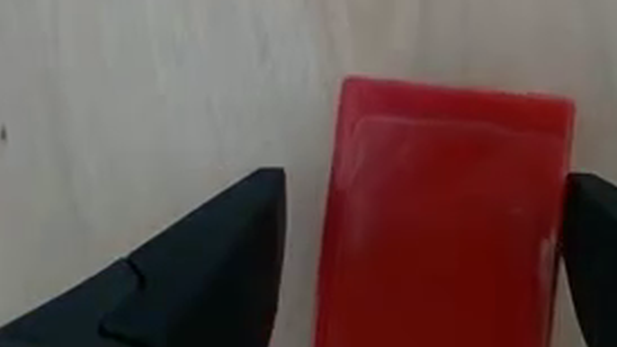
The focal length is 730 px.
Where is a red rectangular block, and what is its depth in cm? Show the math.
Location: (449, 161)
Edge pixels: (321, 273), (551, 298)
Span in the image = sqrt((551 - 321)**2 + (298 - 273)**2) = 231 px
Real span ~ 3.2 cm
Distance from the camera = focal length * real span / span in the image = 730 * 3.2 / 231 = 10.1 cm
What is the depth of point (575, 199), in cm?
10.0
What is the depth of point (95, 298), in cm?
6.6
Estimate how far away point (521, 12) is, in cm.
12.3
